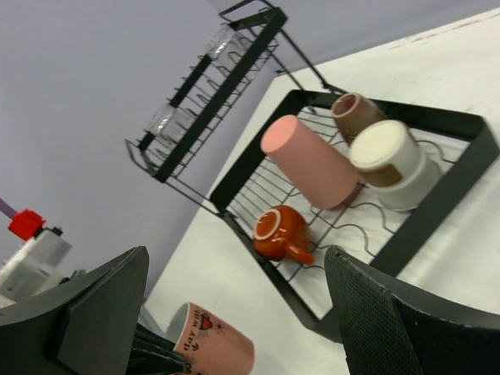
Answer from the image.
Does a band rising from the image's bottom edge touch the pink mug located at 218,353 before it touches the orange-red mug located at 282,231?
yes

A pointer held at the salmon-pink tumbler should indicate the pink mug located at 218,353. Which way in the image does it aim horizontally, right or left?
left

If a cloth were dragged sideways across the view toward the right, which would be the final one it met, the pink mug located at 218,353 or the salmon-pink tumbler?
the salmon-pink tumbler

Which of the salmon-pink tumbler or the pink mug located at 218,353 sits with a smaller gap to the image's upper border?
the salmon-pink tumbler

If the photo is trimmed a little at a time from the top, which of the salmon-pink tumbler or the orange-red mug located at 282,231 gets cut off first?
the salmon-pink tumbler

